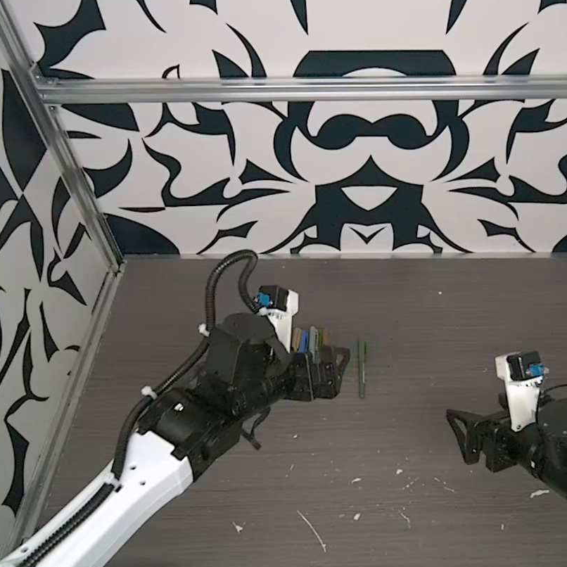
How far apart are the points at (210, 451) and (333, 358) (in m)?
0.20
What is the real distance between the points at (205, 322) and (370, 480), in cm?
47.7
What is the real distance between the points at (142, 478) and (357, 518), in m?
0.47
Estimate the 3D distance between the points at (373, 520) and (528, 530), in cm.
24.9
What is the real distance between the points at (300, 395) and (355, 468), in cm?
30.7
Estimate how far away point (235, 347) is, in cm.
54.0
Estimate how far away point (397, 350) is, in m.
1.08
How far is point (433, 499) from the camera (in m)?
0.89
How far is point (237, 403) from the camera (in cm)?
58.4
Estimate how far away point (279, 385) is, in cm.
64.4
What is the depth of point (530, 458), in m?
0.62
